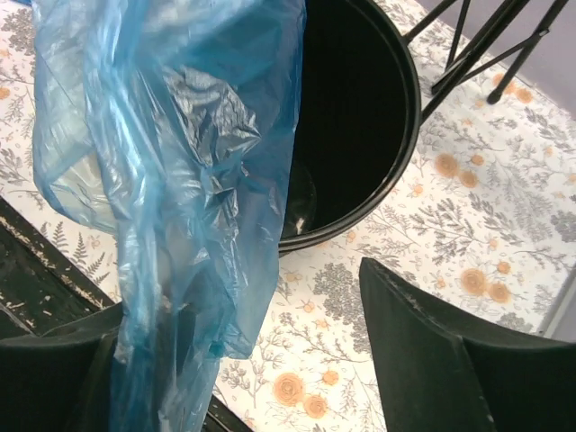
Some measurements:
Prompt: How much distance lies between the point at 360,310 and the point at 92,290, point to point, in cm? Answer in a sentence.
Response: The 3D distance between the point at 360,310 and the point at 92,290 comes to 35.8 centimetres.

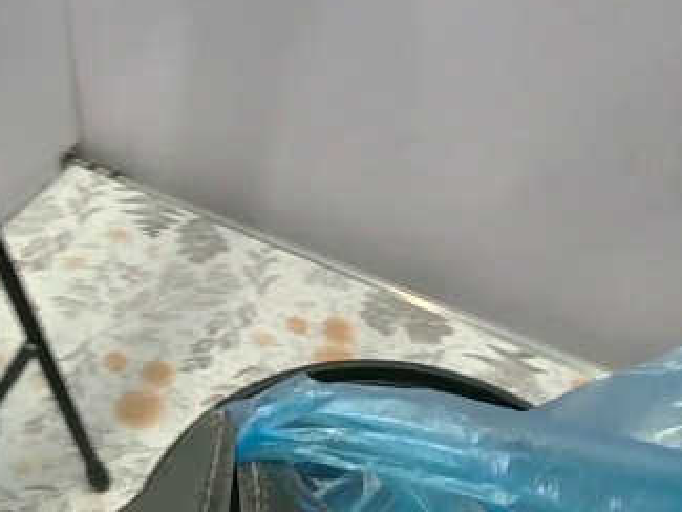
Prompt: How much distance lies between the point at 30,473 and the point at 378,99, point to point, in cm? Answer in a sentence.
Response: The 3D distance between the point at 30,473 and the point at 378,99 comes to 43.9 centimetres.

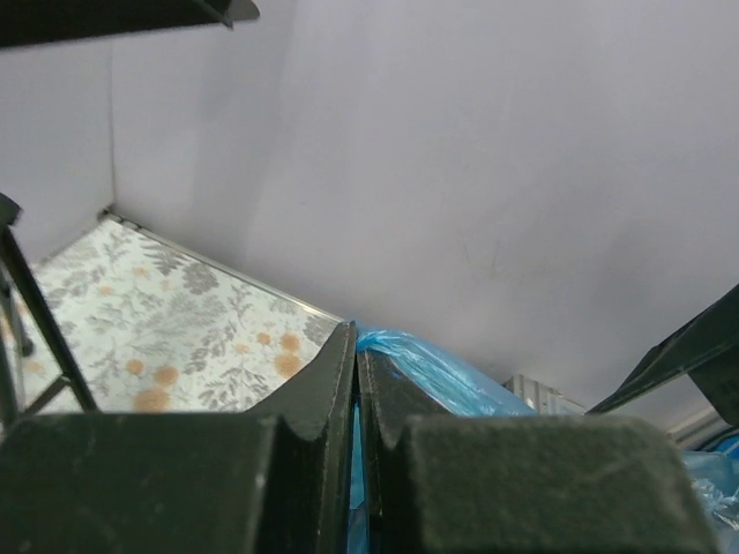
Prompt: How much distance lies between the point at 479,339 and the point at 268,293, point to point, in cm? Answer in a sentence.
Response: The 3D distance between the point at 479,339 and the point at 268,293 comes to 35.0 centimetres.

